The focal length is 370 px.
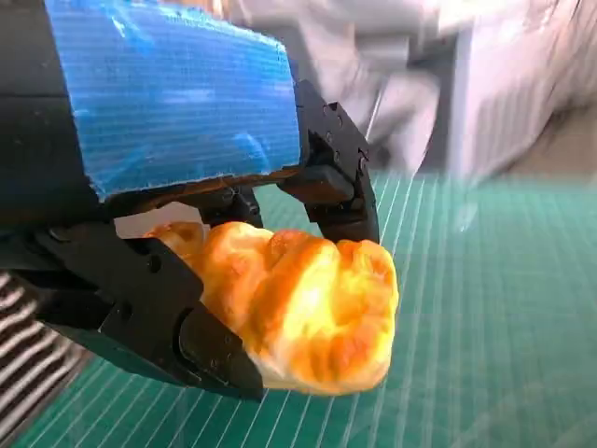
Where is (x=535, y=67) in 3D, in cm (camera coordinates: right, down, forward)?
(94.8, -63.1, 143.8)

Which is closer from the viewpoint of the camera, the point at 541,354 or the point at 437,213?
the point at 541,354

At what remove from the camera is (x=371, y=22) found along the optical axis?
1.004 metres

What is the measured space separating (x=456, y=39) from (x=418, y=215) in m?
1.100

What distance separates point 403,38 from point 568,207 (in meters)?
0.955

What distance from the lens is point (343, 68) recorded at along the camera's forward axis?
3.548ft

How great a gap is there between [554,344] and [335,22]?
3.420ft

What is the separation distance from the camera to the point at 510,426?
0.139m

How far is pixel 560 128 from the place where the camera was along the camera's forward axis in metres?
1.967

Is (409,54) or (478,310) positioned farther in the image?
(409,54)

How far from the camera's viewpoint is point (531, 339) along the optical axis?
171 millimetres

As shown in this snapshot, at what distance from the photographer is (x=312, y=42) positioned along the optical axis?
1010 mm

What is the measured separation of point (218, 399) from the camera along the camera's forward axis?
163 mm

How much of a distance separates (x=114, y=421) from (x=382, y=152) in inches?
50.21

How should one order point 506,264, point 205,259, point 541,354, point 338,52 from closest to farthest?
point 205,259, point 541,354, point 506,264, point 338,52

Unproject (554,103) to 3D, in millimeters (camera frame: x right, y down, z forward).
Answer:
(1235, -592, 1738)

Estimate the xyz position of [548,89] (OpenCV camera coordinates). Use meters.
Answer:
(1.111, -0.609, 1.605)

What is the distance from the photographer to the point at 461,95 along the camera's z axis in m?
1.234

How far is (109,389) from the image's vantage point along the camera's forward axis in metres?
0.176

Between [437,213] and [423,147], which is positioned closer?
[437,213]

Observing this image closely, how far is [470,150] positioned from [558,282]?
4.480 ft

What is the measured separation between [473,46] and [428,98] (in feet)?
0.674

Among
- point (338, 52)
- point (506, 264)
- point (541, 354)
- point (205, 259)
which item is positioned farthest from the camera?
point (338, 52)
